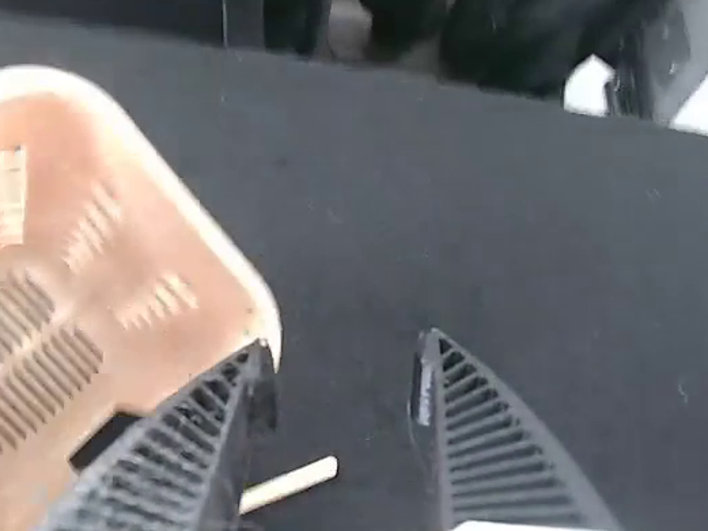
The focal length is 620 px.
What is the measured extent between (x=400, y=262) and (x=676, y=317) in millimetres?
128

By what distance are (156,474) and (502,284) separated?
227 millimetres

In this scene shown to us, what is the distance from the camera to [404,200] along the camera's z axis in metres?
0.32

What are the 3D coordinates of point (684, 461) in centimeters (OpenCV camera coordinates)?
(13.3, 7.9, 25.6)

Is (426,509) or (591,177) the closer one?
(426,509)

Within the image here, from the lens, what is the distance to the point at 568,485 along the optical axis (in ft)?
0.30

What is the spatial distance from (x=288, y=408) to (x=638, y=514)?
14.3 cm

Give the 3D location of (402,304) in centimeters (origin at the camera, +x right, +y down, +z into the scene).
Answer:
(2.2, 1.8, 28.4)

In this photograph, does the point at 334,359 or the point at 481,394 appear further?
the point at 334,359

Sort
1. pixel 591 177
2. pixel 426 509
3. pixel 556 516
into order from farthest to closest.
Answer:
pixel 591 177 > pixel 426 509 > pixel 556 516

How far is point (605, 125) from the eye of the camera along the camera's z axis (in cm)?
36.1

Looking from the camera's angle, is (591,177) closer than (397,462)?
No

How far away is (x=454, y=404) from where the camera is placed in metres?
0.11

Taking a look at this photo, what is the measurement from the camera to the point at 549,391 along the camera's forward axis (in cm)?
26.7

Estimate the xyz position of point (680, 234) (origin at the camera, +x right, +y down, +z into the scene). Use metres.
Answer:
(0.162, -0.015, 0.317)

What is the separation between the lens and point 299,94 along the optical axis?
1.177 ft

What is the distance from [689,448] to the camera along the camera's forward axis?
0.849 feet

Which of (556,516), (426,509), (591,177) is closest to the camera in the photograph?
(556,516)

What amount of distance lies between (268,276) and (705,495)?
204 mm

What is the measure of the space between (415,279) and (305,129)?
112 mm

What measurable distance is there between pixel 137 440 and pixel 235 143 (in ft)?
0.84

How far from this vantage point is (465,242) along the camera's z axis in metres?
0.30

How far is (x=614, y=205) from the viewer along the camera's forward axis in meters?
0.33
